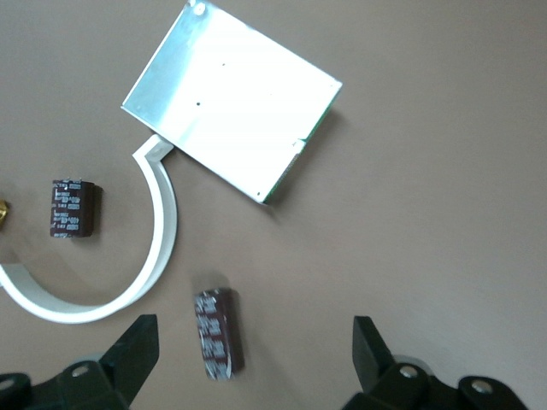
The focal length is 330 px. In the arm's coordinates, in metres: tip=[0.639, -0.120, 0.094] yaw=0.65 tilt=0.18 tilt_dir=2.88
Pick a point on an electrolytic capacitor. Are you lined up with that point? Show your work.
Electrolytic capacitor: pixel (217, 331)
Going straight down, the gripper lands at: (277, 293)
Error right in the picture: about -0.043 m
Error up in the picture: about -0.024 m
Picture right, in the arm's axes = (cos(yaw), sin(yaw)) = (cos(0.65), sin(0.65)) = (0.796, 0.605)
Picture up, in the arm's axes = (-sin(yaw), cos(yaw)) = (-0.605, 0.796)
Move = error right * picture right + error up * picture up = -0.043 * (0.796, 0.605) + (-0.024) * (-0.605, 0.796) = (-0.020, -0.045) m
New position = tip + move = (0.639, -0.120) + (-0.020, -0.045) = (0.619, -0.165) m
Length of the move = sqrt((-0.020)^2 + (-0.045)^2) = 0.049 m
Lined up (within 0.02 m)? 0.049 >= 0.02, so no
